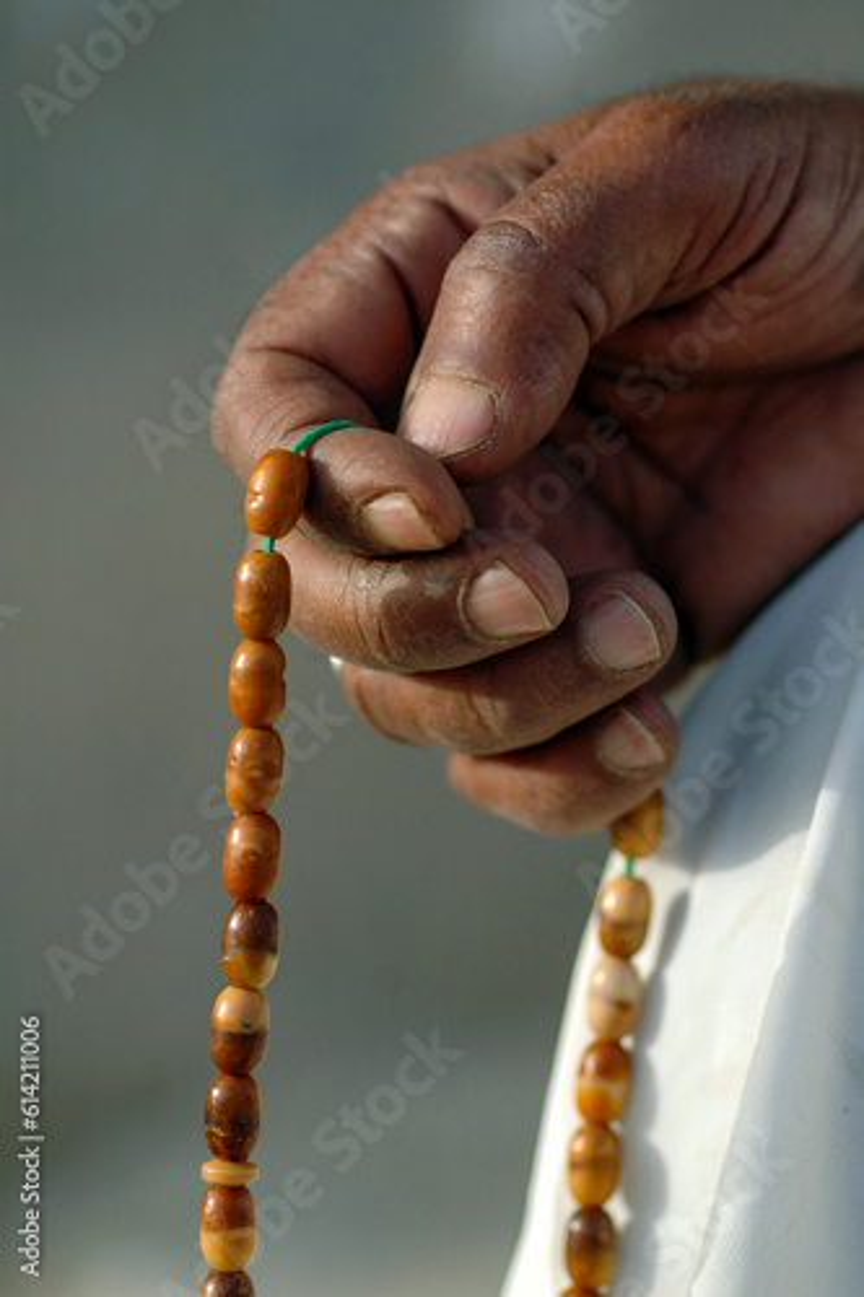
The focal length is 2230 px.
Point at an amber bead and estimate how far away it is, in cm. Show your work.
Pixel: (603, 1080)
Opposite edges: (598, 1121), (611, 1041)
Size in pixels = sqrt((611 - 598)^2 + (1121 - 1041)^2) = 81 px
True size: about 1.3 cm
Depth = focal length * true size / size in pixels = 2230 * 1.3 / 81 = 35.8 cm
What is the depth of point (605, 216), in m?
0.335
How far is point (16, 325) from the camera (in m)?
0.533
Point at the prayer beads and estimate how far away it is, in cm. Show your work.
Pixel: (247, 878)
Opposite edges: (224, 1290), (278, 450)
Size in pixels = sqrt((278 - 224)^2 + (1290 - 450)^2) = 842 px
True size: about 12.2 cm
Depth = focal length * true size / size in pixels = 2230 * 12.2 / 842 = 32.3 cm
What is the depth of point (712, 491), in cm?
40.4
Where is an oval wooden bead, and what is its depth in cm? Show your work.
Pixel: (258, 683)
Opposite edges: (255, 727), (258, 642)
Size in pixels = sqrt((258 - 255)^2 + (727 - 642)^2) = 85 px
True size: about 1.2 cm
Depth = focal length * true size / size in pixels = 2230 * 1.2 / 85 = 31.5 cm
